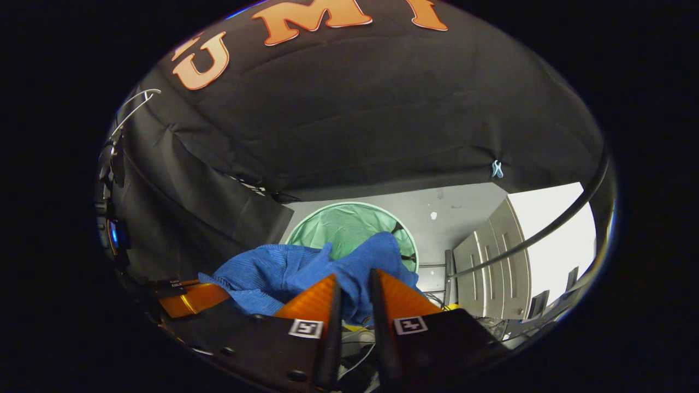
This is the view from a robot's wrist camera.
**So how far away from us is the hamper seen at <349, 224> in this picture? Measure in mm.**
637

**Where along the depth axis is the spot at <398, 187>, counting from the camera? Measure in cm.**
108

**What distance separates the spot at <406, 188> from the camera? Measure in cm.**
109

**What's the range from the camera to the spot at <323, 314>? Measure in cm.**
8

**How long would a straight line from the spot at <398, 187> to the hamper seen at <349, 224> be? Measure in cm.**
57

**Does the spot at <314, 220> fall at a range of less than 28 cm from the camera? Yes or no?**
No.

